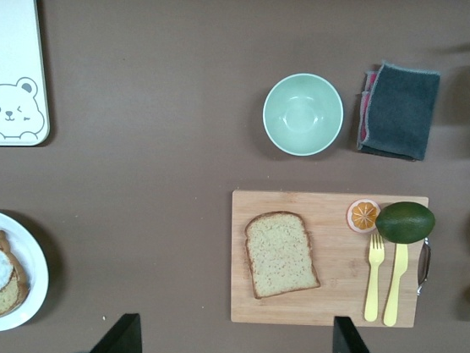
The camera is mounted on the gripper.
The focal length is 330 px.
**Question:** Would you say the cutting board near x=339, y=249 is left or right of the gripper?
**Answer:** Right

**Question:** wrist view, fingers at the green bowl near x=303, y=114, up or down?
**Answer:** Up

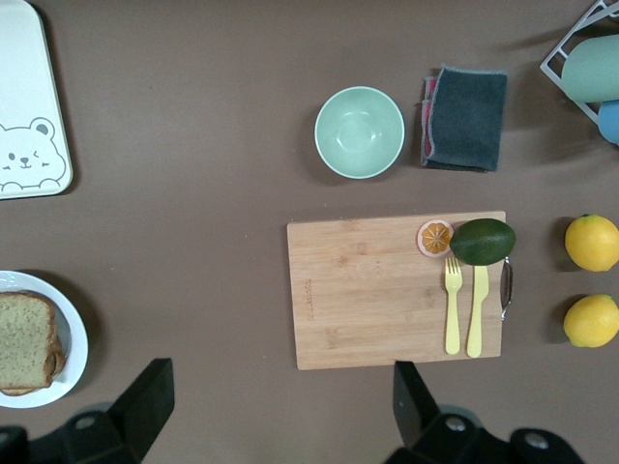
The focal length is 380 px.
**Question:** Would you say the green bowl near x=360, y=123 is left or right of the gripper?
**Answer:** Right

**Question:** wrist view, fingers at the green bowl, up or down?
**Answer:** Up

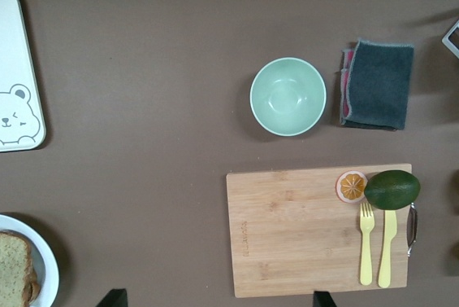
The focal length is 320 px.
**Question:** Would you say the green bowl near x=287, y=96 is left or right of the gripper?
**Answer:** Right

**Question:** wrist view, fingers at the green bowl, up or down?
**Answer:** Up

